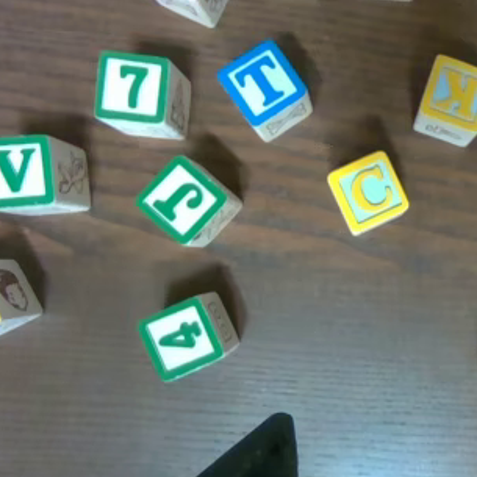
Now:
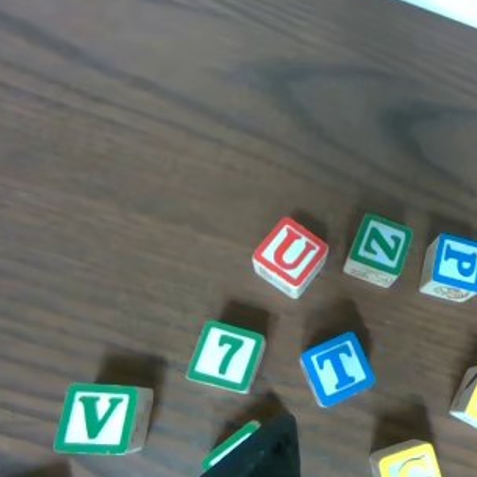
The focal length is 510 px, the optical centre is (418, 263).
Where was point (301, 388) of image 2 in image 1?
[242, 127]
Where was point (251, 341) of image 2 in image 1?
[156, 68]
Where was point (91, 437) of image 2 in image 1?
[14, 190]
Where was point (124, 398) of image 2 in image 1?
[35, 147]
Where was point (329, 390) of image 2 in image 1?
[257, 109]
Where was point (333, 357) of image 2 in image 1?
[254, 71]
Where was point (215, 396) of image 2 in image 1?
[150, 147]
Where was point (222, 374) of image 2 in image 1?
[134, 108]
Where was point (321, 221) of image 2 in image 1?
out of view
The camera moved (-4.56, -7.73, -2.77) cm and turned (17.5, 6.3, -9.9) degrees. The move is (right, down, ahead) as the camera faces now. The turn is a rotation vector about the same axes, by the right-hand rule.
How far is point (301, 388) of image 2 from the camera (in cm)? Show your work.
Match in image 1: (242, 127)
Lens distortion: small
Without the rotation = (242, 127) rotated by (-17.5, -6.3, 9.9) degrees = (199, 250)
Disparity in y = 250 - 388 = -138 px
Pixels from centre = 250 - 263 = -13 px
Depth = (focal length * move down - pixels from centre * move ahead) / disparity = (510 * (-7.73) - (-13) * (-2.77)) / (-138) = (-3942.3 - 36.01) / (-138) = -3978.31 / (-138) = 28.8 cm
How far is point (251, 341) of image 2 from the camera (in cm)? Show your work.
Match in image 1: (156, 68)
Lens distortion: small
Without the rotation = (156, 68) rotated by (-17.5, -6.3, 9.9) degrees = (130, 181)
Disparity in y = 181 - 341 = -160 px
Pixels from centre = 181 - 263 = -82 px
Depth = (focal length * move down - pixels from centre * move ahead) / disparity = (510 * (-7.73) - (-82) * (-2.77)) / (-160) = (-3942.3 - 227.14) / (-160) = -4169.44 / (-160) = 26.1 cm
